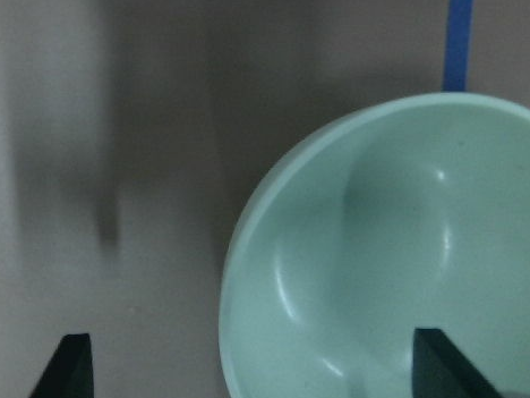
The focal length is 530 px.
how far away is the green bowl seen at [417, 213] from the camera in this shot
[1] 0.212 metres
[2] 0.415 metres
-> [1]
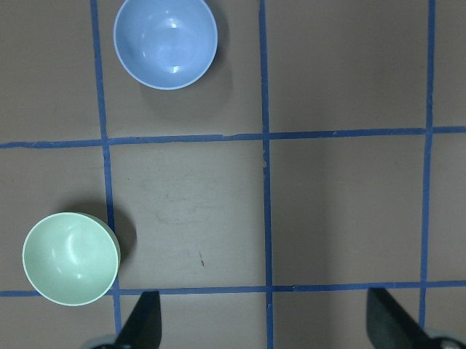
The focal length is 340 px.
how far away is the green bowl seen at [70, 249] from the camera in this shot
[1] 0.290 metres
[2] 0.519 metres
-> [2]
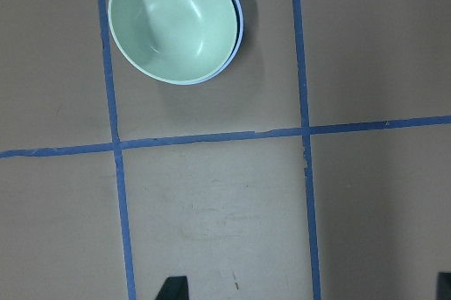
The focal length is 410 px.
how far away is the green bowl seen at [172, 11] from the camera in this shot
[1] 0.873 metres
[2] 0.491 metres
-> [2]
